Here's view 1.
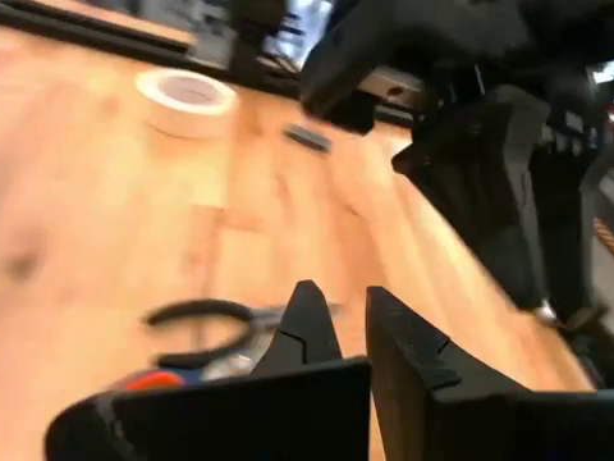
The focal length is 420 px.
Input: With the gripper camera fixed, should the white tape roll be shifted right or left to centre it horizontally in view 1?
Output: right
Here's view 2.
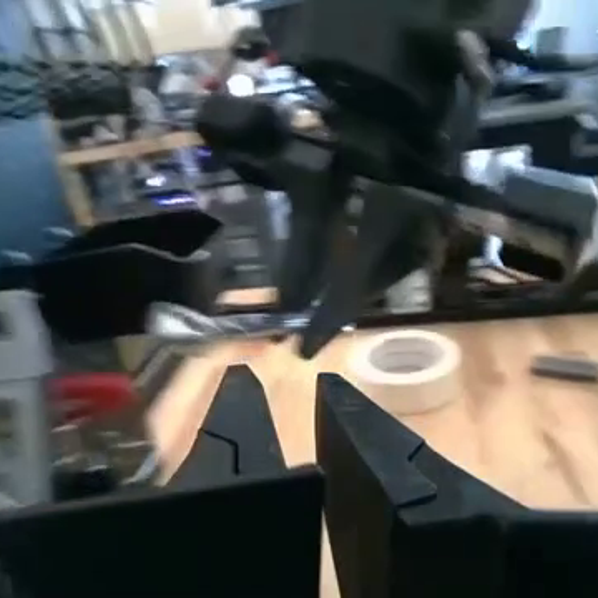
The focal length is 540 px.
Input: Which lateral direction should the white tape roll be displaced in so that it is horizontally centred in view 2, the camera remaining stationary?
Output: left
